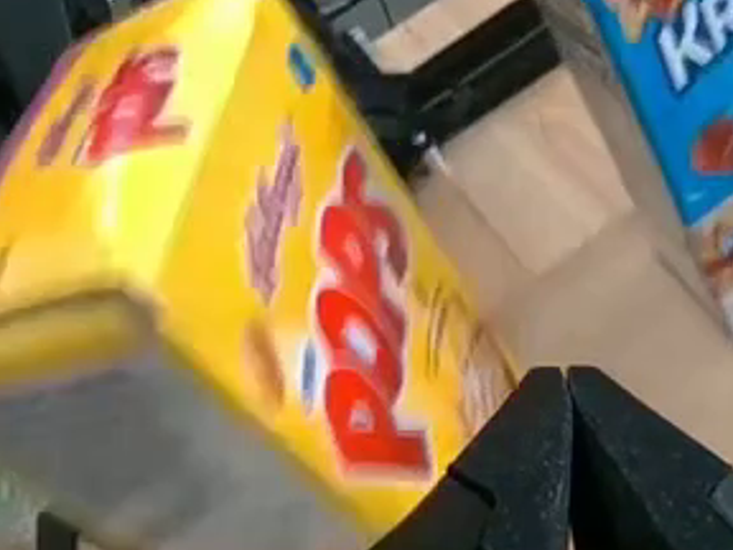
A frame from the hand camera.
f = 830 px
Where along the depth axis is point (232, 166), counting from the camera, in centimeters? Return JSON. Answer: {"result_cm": 11.0}
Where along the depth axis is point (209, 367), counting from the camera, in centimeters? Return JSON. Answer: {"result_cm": 9.4}
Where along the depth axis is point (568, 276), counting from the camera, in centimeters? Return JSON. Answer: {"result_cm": 22.5}
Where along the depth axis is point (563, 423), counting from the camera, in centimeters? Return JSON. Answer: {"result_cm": 8.4}
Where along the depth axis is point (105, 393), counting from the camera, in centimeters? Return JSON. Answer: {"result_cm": 9.5}
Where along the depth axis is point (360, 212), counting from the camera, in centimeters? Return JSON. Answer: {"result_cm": 14.1}
